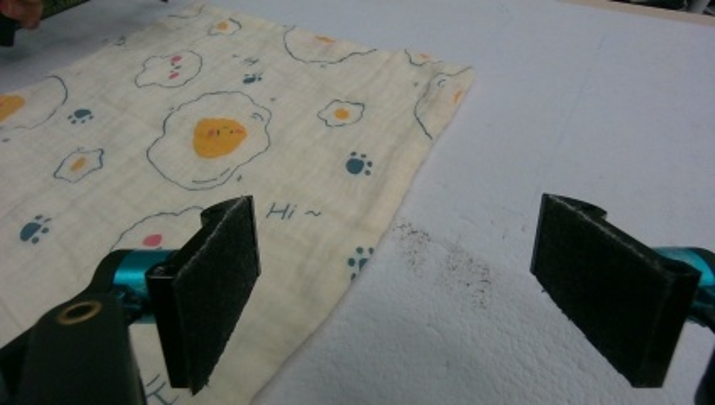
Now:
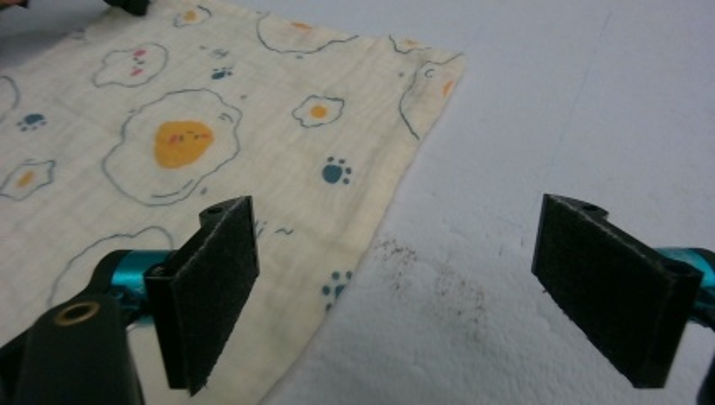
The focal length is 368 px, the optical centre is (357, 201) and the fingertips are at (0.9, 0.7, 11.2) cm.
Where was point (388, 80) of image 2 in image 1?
[404, 88]
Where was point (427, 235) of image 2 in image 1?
[439, 220]
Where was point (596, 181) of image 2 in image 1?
[588, 179]
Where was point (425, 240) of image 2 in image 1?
[438, 224]
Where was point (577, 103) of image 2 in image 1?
[573, 113]
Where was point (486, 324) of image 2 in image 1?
[491, 294]
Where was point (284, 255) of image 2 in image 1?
[313, 233]
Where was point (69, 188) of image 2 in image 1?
[118, 173]
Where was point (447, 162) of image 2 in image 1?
[457, 160]
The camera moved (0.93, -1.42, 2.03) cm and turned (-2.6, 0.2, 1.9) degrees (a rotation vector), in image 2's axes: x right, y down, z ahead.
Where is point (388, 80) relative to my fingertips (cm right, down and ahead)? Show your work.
In image 1: (404, 88)
Lens distortion: small
With the camera's turn undone = (404, 88) rotated by (2.6, -0.2, -1.9) degrees = (399, 68)
Disparity in y = 68 - 80 = -12 px
Pixels from centre = 68 - 201 = -133 px
Depth = (focal length * move down - pixels from centre * move ahead) / disparity = (368 * (-1.42) - (-133) * 2.03) / (-12) = (-522.56 - (-269.99)) / (-12) = -252.57 / (-12) = 21.0 cm
Right of the camera = (x - centre x) * depth / focal length = (388 - 357) * 21.0 / 368 = 1.8 cm
Down from the camera = (y - centre y) * depth / focal length = (80 - 201) * 21.0 / 368 = -6.9 cm
Offset = (right, down, depth) - fingertips = (1.8, -6.9, 21.0) - (0.9, 0.7, 11.2) = (0.9, -7.6, 9.8) cm
Between the fingers? no
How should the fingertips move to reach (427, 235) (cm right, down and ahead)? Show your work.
In image 1: (439, 220)
Lens distortion: small
With the camera's turn undone = (439, 220) rotated by (2.6, -0.2, -1.9) degrees = (438, 201)
Disparity in y = 201 - 235 = -34 px
Pixels from centre = 201 - 201 = 0 px
Depth = (focal length * move down - pixels from centre * move ahead) / disparity = (368 * (-1.42) - 0 * 2.03) / (-34) = (-522.56 - 0) / (-34) = -522.56 / (-34) = 15.4 cm
Right of the camera = (x - centre x) * depth / focal length = (427 - 357) * 15.4 / 368 = 2.9 cm
Down from the camera = (y - centre y) * depth / focal length = (235 - 201) * 15.4 / 368 = 1.4 cm
Offset = (right, down, depth) - fingertips = (2.9, 1.4, 15.4) - (0.9, 0.7, 11.2) = (2.0, 0.7, 4.2) cm
Between the fingers? no
